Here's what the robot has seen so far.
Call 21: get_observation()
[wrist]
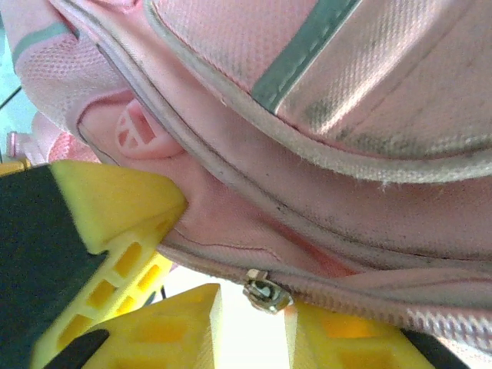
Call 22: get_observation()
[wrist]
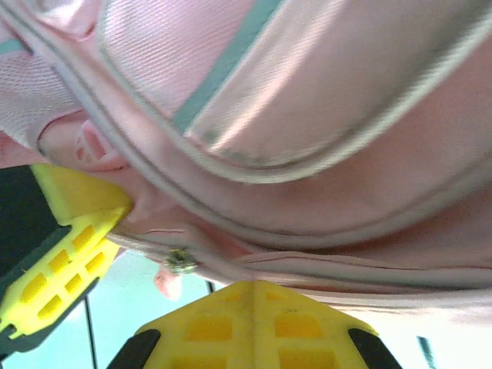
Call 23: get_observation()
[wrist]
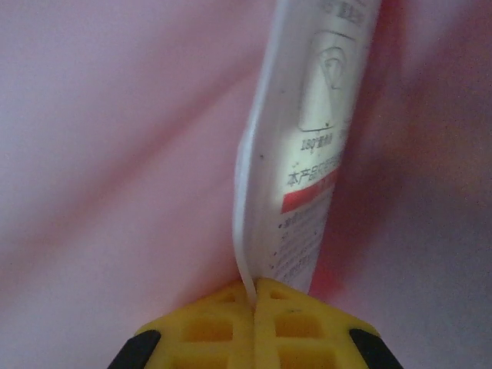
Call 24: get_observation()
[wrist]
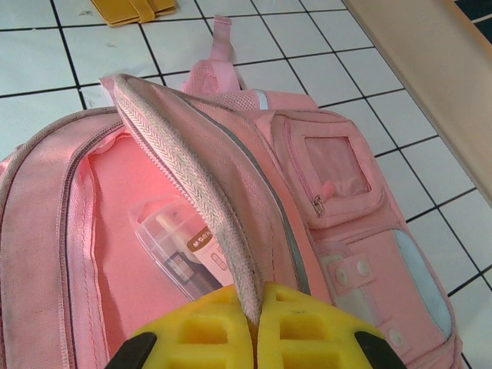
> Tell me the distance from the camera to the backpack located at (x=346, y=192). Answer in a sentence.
In camera coordinates, the backpack located at (x=346, y=192) has a depth of 0.327 m.
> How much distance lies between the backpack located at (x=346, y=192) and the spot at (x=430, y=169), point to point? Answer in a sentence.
The Euclidean distance from the backpack located at (x=346, y=192) to the spot at (x=430, y=169) measures 0.218 m.
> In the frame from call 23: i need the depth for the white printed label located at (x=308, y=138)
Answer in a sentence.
The camera is separated from the white printed label located at (x=308, y=138) by 0.091 m.
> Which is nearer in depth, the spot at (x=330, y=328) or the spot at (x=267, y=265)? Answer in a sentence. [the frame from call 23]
Of the spot at (x=330, y=328) and the spot at (x=267, y=265), the one in front from the camera's view is the spot at (x=330, y=328).
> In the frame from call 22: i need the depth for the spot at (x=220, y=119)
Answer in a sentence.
The range from the camera to the spot at (x=220, y=119) is 0.108 m.
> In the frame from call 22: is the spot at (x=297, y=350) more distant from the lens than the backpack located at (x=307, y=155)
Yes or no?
no
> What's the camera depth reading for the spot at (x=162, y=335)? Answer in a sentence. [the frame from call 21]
The spot at (x=162, y=335) lies at roughly 0.072 m from the camera.
